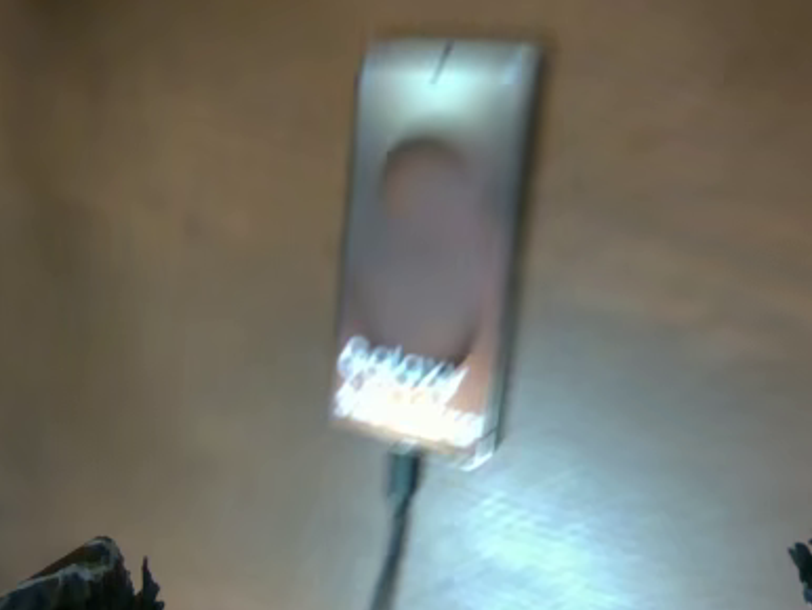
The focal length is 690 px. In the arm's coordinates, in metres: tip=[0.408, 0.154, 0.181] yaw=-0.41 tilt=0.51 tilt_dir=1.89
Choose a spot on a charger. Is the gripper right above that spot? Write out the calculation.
Charger: at (404, 478)
Spot straight below the gripper: (616, 387)
Error right in the image: about -0.094 m
Error up in the image: about -0.047 m
Image right, in the arm's axes = (cos(yaw), sin(yaw)) = (cos(-0.41), sin(-0.41)) = (0.917, -0.399)
Image up, in the arm's axes = (-sin(yaw), cos(yaw)) = (0.399, 0.917)
Move = error right * image right + error up * image up = -0.094 * (0.917, -0.399) + (-0.047) * (0.399, 0.917) = (-0.105, -0.006) m
Target = tip + move = (0.408, 0.154) + (-0.105, -0.006) = (0.303, 0.148) m
Length of the move = sqrt((-0.105)^2 + (-0.006)^2) = 0.105 m
Lined up (within 0.02 m)? 0.105 >= 0.02, so no
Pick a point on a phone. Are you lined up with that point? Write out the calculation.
Phone: at (436, 266)
Spot straight below the gripper: (616, 387)
Error right in the image: about -0.074 m
Error up in the image: about 0.049 m
Image right, in the arm's axes = (cos(yaw), sin(yaw)) = (cos(-0.41), sin(-0.41)) = (0.917, -0.399)
Image up, in the arm's axes = (-sin(yaw), cos(yaw)) = (0.399, 0.917)
Move = error right * image right + error up * image up = -0.074 * (0.917, -0.399) + 0.049 * (0.399, 0.917) = (-0.048, 0.074) m
Target = tip + move = (0.408, 0.154) + (-0.048, 0.074) = (0.360, 0.228) m
Length of the move = sqrt((-0.048)^2 + 0.074^2) = 0.088 m
Lined up (within 0.02 m)? 0.088 >= 0.02, so no
